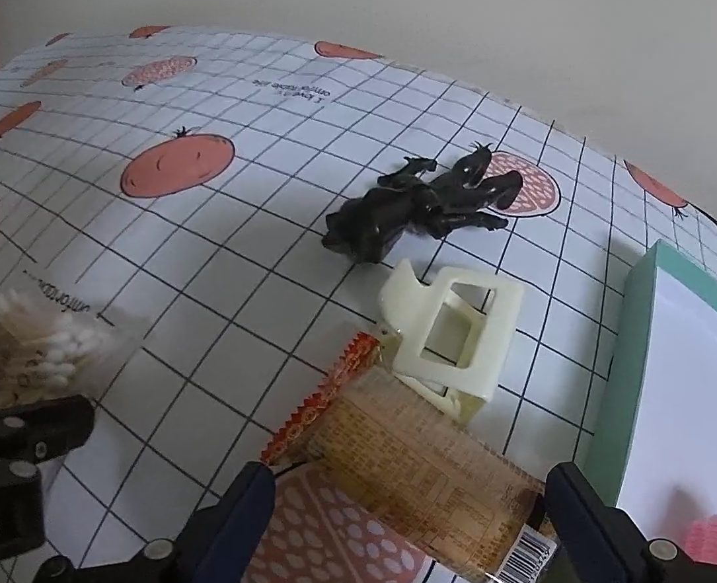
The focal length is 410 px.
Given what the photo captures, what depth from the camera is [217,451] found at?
0.414 ft

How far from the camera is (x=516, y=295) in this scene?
13.7 cm

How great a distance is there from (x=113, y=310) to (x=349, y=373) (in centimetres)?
11.2

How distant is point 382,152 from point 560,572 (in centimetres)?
22.5

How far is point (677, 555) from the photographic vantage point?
0.048m

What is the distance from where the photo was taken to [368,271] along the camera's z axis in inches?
6.95

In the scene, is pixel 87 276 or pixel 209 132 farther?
pixel 209 132

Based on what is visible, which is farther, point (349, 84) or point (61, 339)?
point (349, 84)

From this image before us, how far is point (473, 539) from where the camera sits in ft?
0.294

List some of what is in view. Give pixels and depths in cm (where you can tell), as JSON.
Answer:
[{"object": "transparent snack packet", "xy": [420, 465]}, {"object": "black hair clip", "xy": [420, 206], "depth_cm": 16.9}, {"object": "green-rimmed white tray", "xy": [637, 365], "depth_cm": 12.9}, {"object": "pink roller", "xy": [710, 538], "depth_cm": 8.9}]

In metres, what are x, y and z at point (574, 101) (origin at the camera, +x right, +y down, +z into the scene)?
(0.187, -0.182, 0.304)

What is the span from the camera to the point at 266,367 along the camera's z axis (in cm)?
14.6

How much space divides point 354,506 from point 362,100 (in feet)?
0.845

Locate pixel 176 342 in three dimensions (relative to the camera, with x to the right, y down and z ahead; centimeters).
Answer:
(-7.3, 1.8, 15.0)

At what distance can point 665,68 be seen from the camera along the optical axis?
0.762 ft

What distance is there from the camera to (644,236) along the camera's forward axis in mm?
219

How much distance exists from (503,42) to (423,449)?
0.355m

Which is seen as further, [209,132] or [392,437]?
[209,132]
